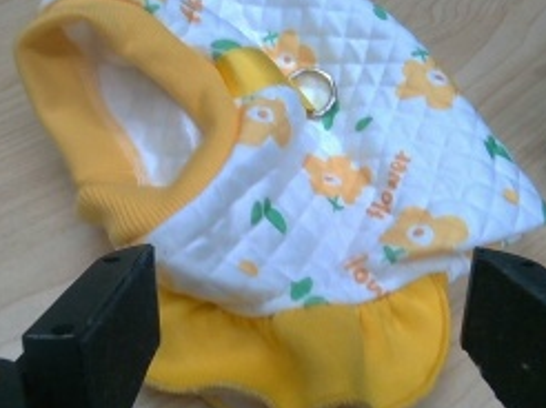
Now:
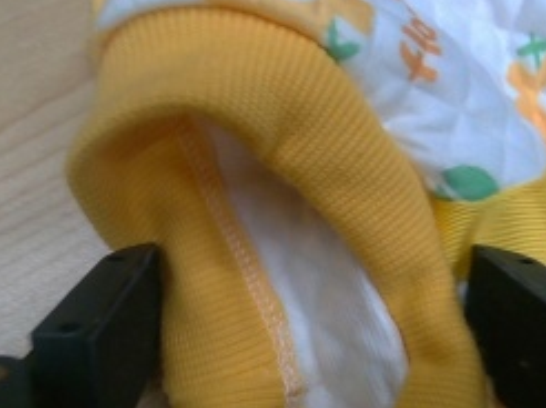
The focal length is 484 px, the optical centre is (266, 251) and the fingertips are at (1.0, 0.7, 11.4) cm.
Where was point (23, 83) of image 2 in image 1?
[2, 75]
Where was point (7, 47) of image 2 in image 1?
out of view
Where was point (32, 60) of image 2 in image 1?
[7, 65]
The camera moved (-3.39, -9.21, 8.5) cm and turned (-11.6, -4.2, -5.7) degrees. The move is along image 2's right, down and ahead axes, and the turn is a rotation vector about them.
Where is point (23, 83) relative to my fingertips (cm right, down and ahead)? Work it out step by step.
Same point in image 1: (2, 75)
Lens distortion: small
With the camera's turn undone = (2, 75) rotated by (11.6, 4.2, 5.7) degrees = (46, -64)
Shift in y = -64 − 83 = -147 px
Pixels from centre = -64 − 251 = -315 px
Depth = (focal length × move down − pixels from centre × move ahead) ÷ shift = (484 × (-9.21) − (-315) × 8.5) ÷ (-147) = (-4457.64 − (-2677.5)) ÷ (-147) = -1780.14 ÷ (-147) = 12.1 cm
Right of the camera = (x − centre x) × depth ÷ focal length = (23 − 266) × 12.1 ÷ 484 = -6.1 cm
Down from the camera = (y − centre y) × depth ÷ focal length = (83 − 251) × 12.1 ÷ 484 = -4.2 cm
Offset = (right, down, depth) − fingertips = (-6.1, -4.2, 12.1) − (1.0, 0.7, 11.4) = (-7.1, -4.9, 0.7) cm
Would closing now pinch that exact spot? no
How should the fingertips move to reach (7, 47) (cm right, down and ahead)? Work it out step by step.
Same point in image 1: out of view, so can't triangulate
Depth by eye ≈ 12.4 cm
Right of the camera = (x − centre x) × depth ÷ focal length = (7 − 266) × 12.4 ÷ 484 = -6.6 cm
Down from the camera = (y − centre y) × depth ÷ focal length = (47 − 251) × 12.4 ÷ 484 = -5.2 cm
Offset = (right, down, depth) − fingertips = (-6.6, -5.2, 12.4) − (1.0, 0.7, 11.4) = (-7.6, -5.9, 1.0) cm
Would closing now pinch that exact spot? no
